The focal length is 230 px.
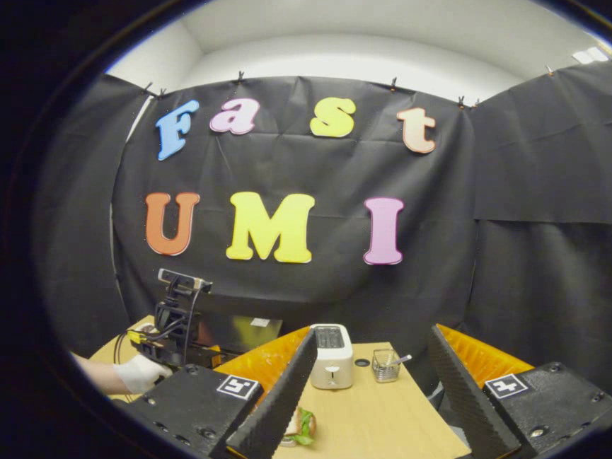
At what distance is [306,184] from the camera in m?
0.887

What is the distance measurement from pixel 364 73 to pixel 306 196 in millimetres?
838

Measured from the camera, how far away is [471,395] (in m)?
0.048

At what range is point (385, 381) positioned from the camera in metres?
0.491

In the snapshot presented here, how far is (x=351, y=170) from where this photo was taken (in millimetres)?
870

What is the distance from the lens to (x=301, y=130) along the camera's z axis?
0.901 m

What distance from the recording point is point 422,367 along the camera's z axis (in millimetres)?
785

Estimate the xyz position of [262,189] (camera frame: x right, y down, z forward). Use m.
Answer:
(-0.179, -0.181, 0.896)

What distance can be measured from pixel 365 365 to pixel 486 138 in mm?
1141

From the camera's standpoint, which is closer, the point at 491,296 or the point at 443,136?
the point at 491,296

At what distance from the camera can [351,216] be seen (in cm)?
85.7

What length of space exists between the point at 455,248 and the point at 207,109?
1.367 meters

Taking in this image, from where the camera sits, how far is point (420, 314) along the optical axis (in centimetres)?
80.5

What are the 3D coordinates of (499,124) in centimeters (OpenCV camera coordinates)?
(75.2, -53.3, 59.6)

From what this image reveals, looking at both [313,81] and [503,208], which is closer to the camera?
[503,208]

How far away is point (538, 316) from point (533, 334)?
0.072 meters

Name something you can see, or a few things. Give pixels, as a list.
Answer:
- wooden table [369,428]
- green-leafed sandwich [301,426]

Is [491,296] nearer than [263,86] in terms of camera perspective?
Yes
